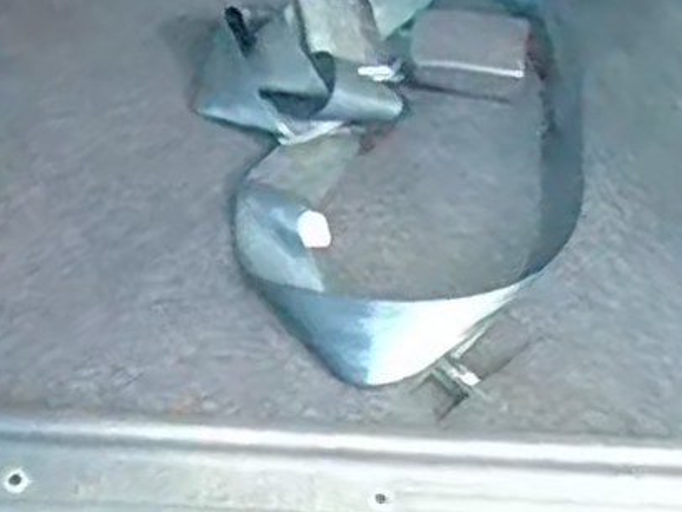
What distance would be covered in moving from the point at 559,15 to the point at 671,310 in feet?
0.70

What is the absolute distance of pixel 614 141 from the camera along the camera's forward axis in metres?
0.73

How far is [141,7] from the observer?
0.74 m

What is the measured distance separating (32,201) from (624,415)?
359 millimetres

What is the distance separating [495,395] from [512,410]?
12 millimetres

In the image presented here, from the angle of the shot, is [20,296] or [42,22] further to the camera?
[42,22]

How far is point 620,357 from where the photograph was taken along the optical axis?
64.5 cm

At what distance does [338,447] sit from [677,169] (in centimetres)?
30.0

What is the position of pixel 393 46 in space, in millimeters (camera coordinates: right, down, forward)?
(33, -135, 733)

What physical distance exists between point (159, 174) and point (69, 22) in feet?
0.46

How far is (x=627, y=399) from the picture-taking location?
0.63 metres

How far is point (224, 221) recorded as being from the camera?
64.9 centimetres

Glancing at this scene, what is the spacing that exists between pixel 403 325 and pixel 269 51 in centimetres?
20.2

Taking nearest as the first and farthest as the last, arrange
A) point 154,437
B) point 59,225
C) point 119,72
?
point 154,437 < point 59,225 < point 119,72

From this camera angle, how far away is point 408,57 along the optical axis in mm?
732

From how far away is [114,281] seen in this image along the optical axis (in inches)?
24.80

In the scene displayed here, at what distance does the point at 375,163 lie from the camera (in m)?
0.70

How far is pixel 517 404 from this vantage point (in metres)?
0.61

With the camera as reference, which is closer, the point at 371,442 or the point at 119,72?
the point at 371,442

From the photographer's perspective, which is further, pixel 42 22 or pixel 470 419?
pixel 42 22

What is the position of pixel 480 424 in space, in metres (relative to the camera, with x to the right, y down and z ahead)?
(0.073, 0.090, 0.602)

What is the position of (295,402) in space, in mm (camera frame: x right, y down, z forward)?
(-25, 78, 593)

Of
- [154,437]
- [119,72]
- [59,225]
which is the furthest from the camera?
[119,72]
